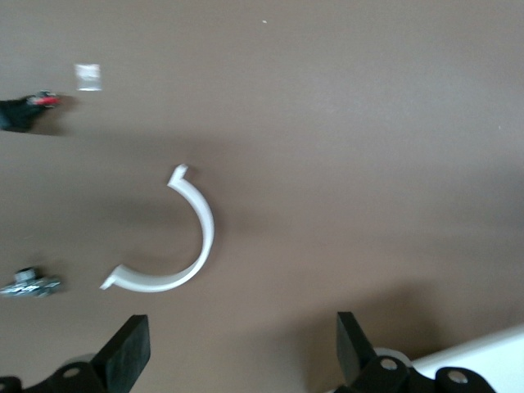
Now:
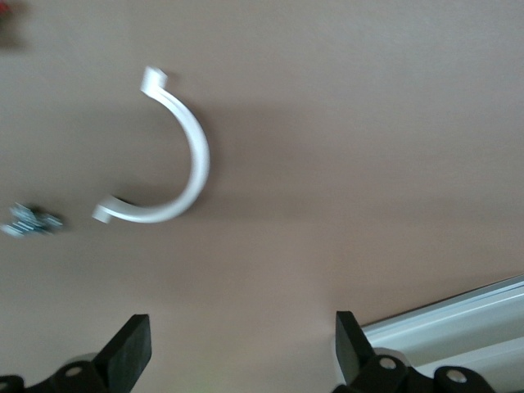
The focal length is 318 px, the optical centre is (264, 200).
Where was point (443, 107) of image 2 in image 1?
[406, 216]
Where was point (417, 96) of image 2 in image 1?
[388, 206]
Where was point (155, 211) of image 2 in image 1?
[158, 282]
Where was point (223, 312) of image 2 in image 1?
[205, 378]
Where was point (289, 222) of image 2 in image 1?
[277, 298]
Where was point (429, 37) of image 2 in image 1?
[398, 165]
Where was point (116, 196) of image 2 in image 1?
[121, 263]
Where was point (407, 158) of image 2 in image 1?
[377, 252]
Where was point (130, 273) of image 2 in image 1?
hidden
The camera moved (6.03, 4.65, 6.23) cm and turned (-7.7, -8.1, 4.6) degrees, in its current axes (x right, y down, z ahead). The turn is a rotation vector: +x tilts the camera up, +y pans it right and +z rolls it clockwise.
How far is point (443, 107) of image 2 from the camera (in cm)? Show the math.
Match in image 1: (406, 216)
Lens distortion: small
Without the rotation = (406, 216) rotated by (7.7, 8.1, -4.6) degrees = (464, 158)
Disparity in y = 158 - 107 = 51 px
Pixels from centre = 158 - 200 = -42 px
Depth = (focal length · move down - pixels from centre · move ahead) / disparity = (318 · 4.65 - (-42) · 6.23) / 51 = (1478.7 - (-261.66)) / 51 = 1740.36 / 51 = 34.1 cm
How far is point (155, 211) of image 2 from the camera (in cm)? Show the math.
Match in image 1: (158, 282)
Lens distortion: small
Without the rotation = (158, 282) rotated by (7.7, 8.1, -4.6) degrees = (213, 242)
Disparity in x = 213 - 155 = 58 px
Pixels from centre = 213 - 264 = -51 px
Depth = (focal length · move right - pixels from centre · move ahead) / disparity = (318 · 6.03 - (-51) · 6.23) / 58 = (1917.54 - (-317.73)) / 58 = 2235.27 / 58 = 38.5 cm
